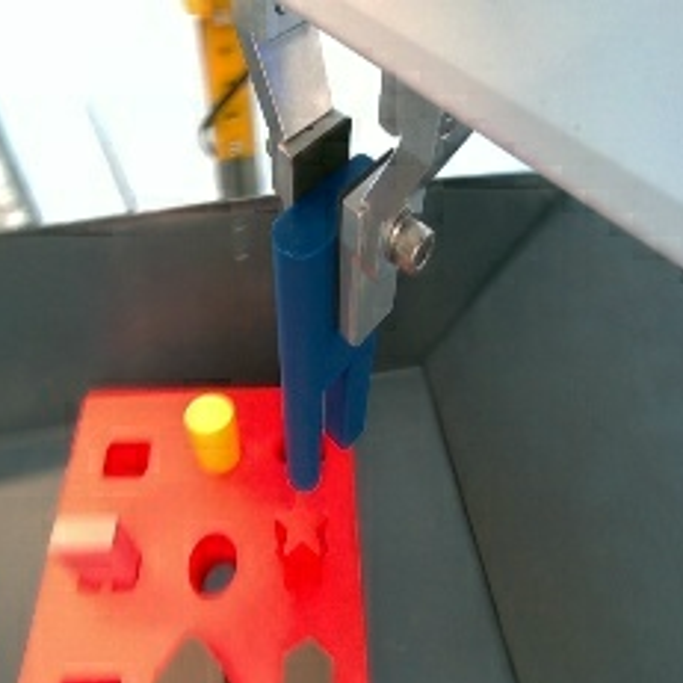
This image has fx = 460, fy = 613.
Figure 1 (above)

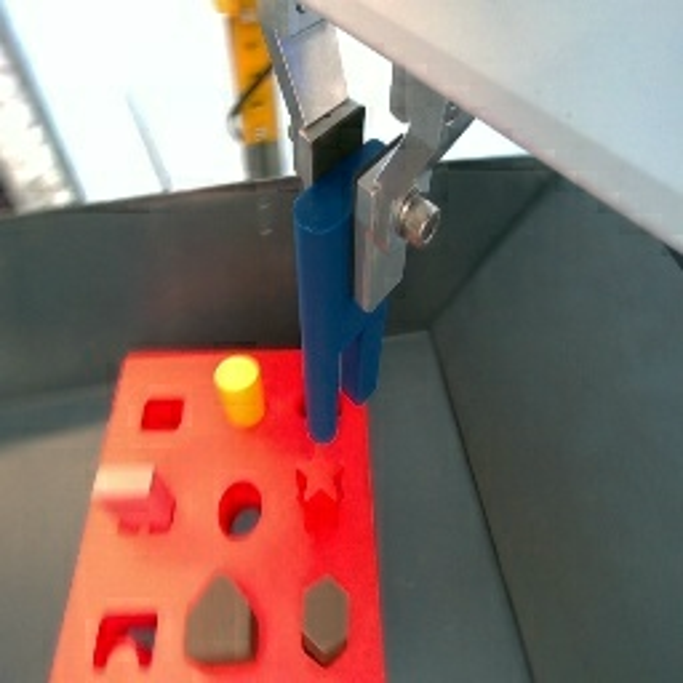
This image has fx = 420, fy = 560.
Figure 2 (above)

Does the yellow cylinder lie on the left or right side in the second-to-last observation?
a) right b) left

b

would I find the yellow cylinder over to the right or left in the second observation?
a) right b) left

b

